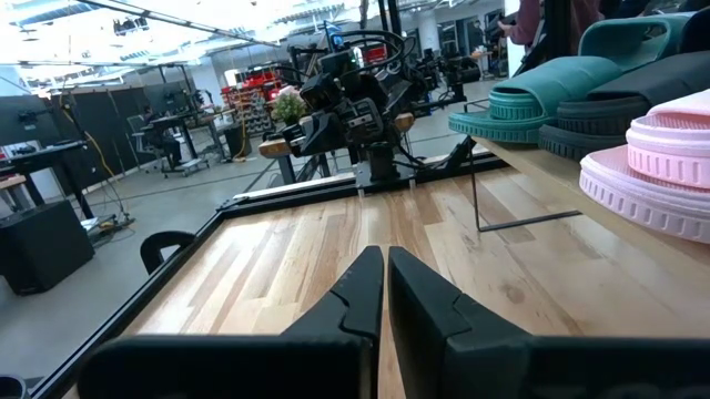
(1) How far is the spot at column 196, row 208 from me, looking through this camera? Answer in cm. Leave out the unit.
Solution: 428.6
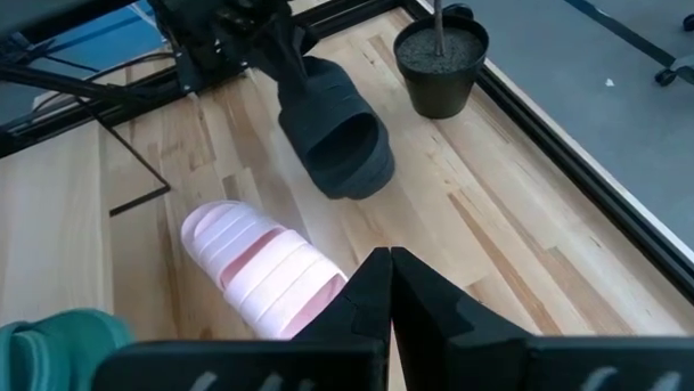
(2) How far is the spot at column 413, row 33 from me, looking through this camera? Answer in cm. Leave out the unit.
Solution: 52.5
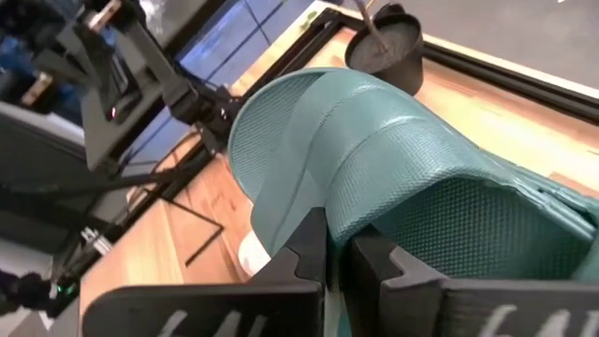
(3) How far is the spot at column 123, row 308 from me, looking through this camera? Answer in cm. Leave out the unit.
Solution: 3.6
